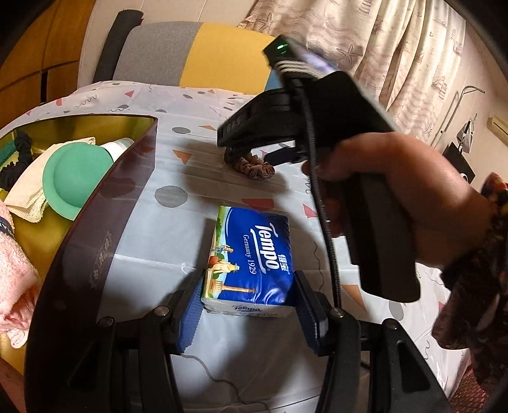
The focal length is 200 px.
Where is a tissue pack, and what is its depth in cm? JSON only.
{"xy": [251, 257], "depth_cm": 11.3}
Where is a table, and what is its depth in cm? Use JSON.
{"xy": [178, 165], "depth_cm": 20.2}
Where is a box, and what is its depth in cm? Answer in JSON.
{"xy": [105, 203], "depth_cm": 8.1}
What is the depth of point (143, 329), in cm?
6.1
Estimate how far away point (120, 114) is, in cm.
14.4
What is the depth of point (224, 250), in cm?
11.4
